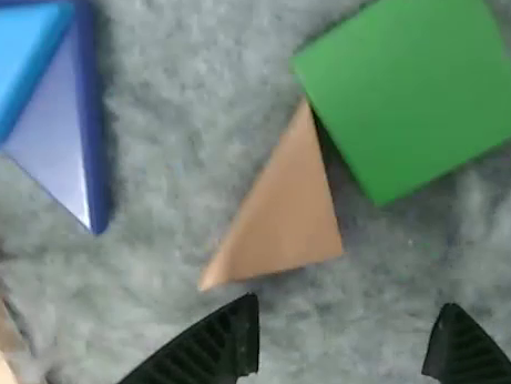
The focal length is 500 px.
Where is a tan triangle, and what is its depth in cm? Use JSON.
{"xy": [276, 219], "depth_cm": 11.1}
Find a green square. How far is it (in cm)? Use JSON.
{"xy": [416, 78], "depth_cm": 9.7}
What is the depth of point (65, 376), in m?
0.14
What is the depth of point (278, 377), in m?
0.14
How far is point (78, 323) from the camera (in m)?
0.13
